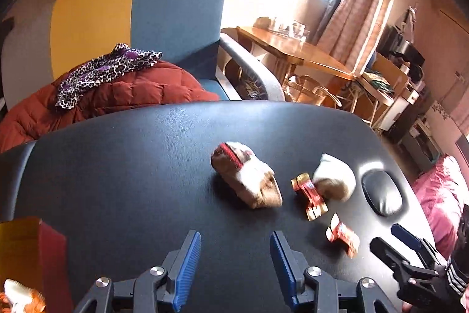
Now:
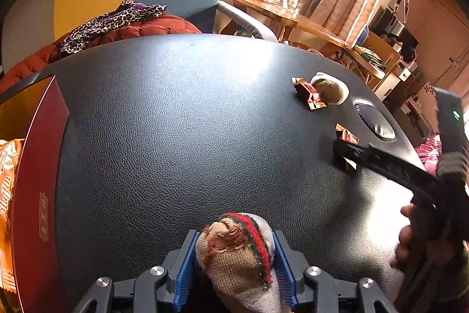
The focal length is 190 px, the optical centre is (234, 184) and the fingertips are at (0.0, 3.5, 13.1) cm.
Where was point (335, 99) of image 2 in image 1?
[338, 197]
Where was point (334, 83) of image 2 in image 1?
[339, 182]
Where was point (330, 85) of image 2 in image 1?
[335, 186]
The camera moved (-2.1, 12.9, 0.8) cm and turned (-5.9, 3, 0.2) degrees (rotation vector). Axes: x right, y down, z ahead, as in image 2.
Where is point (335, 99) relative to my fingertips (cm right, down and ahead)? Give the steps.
Same point in image 1: (338, 197)
Lens distortion: too large to triangulate
Estimated depth ≈ 25.0 cm
Right of the camera ≈ 16.0 cm
Down from the camera ≈ -13.6 cm
From the fingertips = (right, down, depth) − fingertips = (16.0, -13.6, 25.0) − (0.0, 3.5, 13.1) = (16.0, -17.1, 11.9) cm
Between the fingers? no
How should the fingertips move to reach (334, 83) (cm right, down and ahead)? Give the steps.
Same point in image 1: (339, 182)
Lens distortion: too large to triangulate
Estimated depth ≈ 23.5 cm
Right of the camera ≈ 15.5 cm
Down from the camera ≈ -15.8 cm
From the fingertips = (right, down, depth) − fingertips = (15.5, -15.8, 23.5) − (0.0, 3.5, 13.1) = (15.5, -19.3, 10.4) cm
Between the fingers? no
